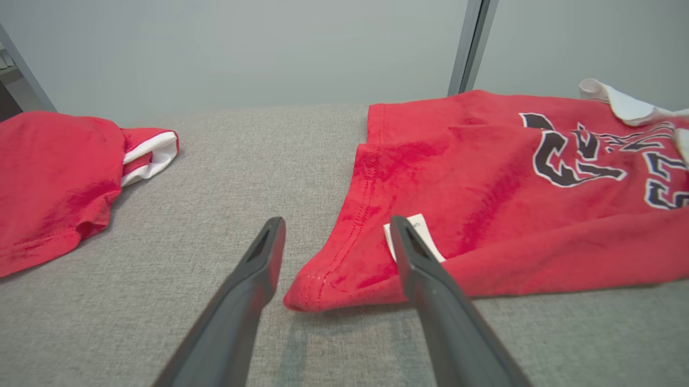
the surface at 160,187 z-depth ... 22.1 cm
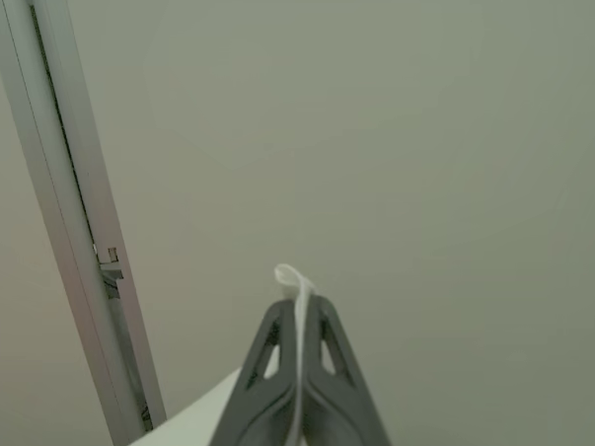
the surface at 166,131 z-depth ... 49.6 cm
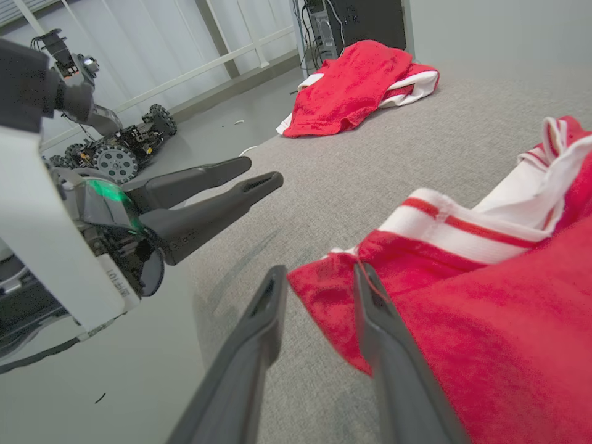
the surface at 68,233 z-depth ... 11.5 cm
